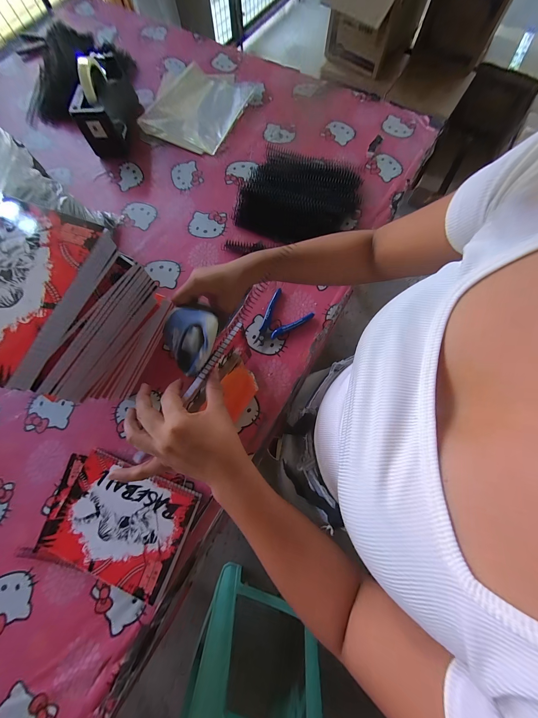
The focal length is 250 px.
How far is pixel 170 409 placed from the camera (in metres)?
0.249

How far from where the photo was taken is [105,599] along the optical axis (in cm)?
36.5

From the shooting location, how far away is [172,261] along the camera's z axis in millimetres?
517

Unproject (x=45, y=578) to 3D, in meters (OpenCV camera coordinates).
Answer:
(-0.337, 0.330, 0.371)

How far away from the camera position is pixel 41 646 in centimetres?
34.9

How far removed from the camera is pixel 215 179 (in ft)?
1.889

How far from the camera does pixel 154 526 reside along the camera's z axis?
0.378 meters

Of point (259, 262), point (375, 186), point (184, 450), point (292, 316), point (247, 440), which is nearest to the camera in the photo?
point (184, 450)

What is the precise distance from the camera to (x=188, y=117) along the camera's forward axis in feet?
2.024

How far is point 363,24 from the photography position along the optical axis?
3.743 ft

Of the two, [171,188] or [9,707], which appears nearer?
[9,707]

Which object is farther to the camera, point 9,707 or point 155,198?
point 155,198

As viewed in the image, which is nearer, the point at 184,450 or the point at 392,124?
the point at 184,450

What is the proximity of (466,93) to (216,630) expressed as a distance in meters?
2.779

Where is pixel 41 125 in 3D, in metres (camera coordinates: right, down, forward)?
(-0.587, -0.602, 0.636)

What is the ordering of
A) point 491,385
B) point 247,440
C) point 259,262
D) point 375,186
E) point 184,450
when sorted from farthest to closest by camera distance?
point 375,186 > point 247,440 > point 259,262 > point 184,450 > point 491,385

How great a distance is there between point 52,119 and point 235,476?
0.981m

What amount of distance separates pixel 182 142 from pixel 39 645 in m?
0.977

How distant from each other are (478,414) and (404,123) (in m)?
0.805

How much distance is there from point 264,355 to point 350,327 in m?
1.065

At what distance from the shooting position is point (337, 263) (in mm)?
342

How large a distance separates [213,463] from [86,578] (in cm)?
33.9

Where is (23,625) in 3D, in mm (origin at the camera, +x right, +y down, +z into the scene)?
(-356, 385, 357)
